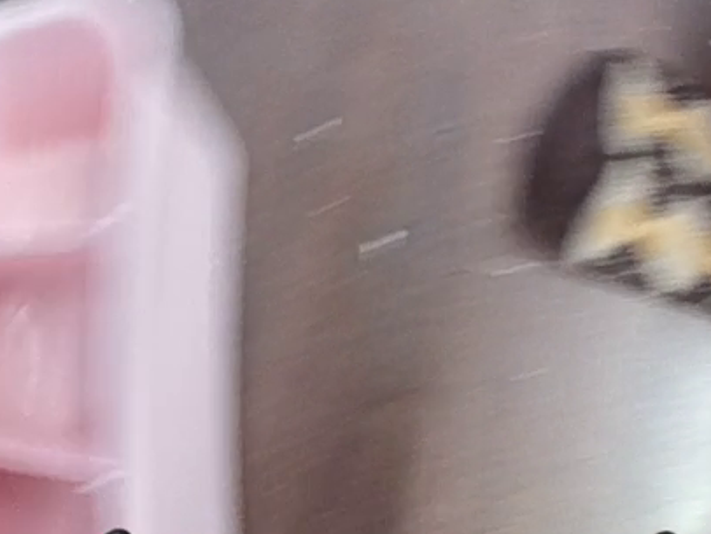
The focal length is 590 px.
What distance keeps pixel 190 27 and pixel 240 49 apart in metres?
0.029

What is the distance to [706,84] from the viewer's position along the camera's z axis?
18.8 cm

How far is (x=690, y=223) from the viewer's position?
18.2cm

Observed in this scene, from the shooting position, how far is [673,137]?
0.187 meters

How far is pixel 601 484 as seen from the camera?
17.4cm

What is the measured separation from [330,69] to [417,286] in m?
0.088

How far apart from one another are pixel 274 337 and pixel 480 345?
70 millimetres

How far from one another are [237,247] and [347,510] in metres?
0.099

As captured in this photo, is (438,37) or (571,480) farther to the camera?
(438,37)

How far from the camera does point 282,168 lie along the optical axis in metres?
0.209

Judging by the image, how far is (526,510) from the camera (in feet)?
0.579

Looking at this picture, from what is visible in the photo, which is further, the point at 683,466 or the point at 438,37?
the point at 438,37

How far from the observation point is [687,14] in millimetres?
194

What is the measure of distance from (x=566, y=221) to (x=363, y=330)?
78mm

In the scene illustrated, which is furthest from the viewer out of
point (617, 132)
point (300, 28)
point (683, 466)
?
point (300, 28)

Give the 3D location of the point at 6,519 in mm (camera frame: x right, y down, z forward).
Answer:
(-147, 104, 202)

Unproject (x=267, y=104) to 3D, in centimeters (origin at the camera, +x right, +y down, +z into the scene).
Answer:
(-3.4, -6.1, 21.5)

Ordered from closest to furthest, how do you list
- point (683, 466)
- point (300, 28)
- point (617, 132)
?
point (683, 466) → point (617, 132) → point (300, 28)

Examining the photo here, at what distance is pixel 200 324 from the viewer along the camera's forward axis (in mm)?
196

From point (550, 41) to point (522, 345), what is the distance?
11.3 cm

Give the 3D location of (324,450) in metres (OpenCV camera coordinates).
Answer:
(-0.011, 0.061, 0.191)

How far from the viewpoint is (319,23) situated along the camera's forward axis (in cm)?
21.7
